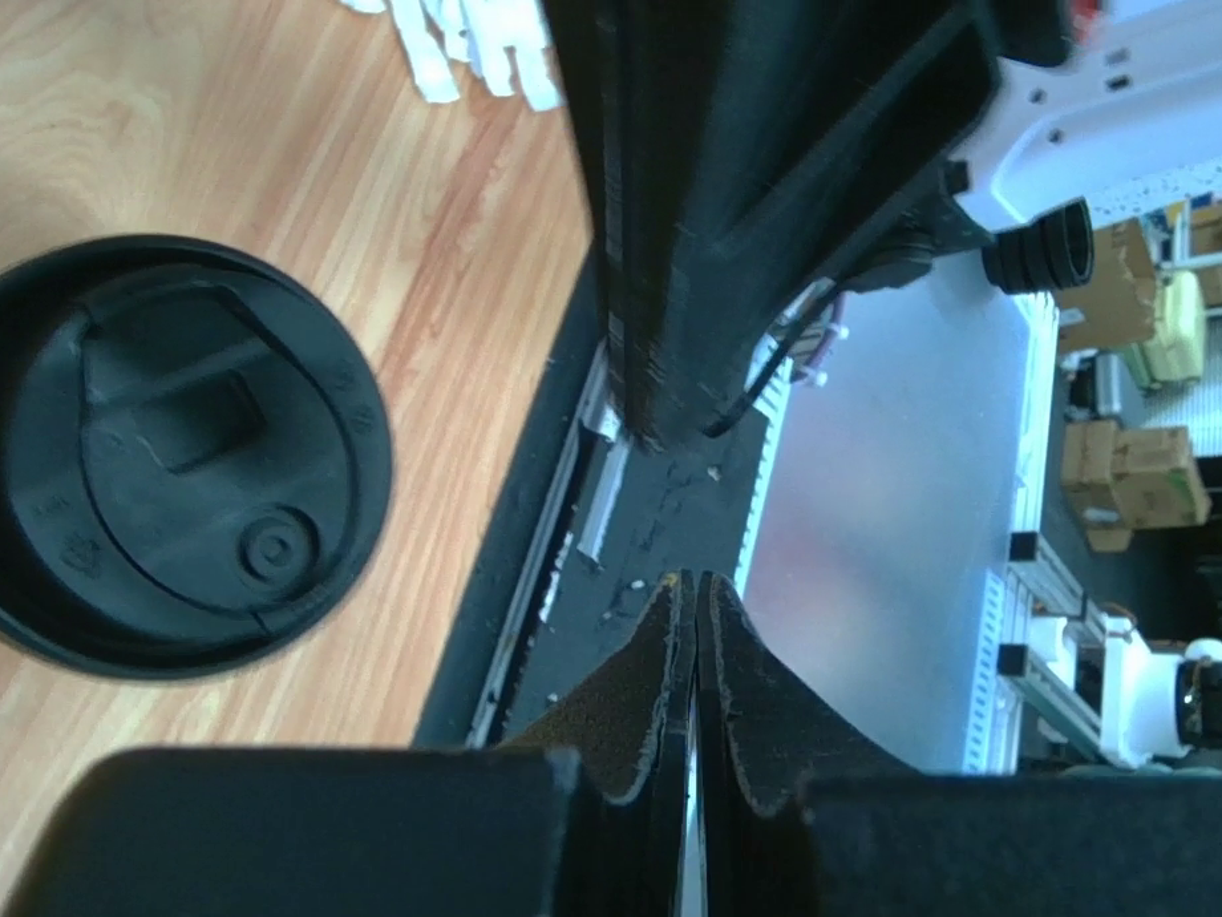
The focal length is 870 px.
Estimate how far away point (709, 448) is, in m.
0.456
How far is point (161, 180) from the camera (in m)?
0.260
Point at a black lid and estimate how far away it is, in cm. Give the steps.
Pixel: (141, 449)
Opposite edges: (142, 237), (142, 677)
Size in pixels = 677 - 237 = 440 px
Actual size ≈ 8.4 cm
Distance = focal length × actual size / size in pixels = 870 × 8.4 / 440 = 16.6 cm
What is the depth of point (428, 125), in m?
0.337
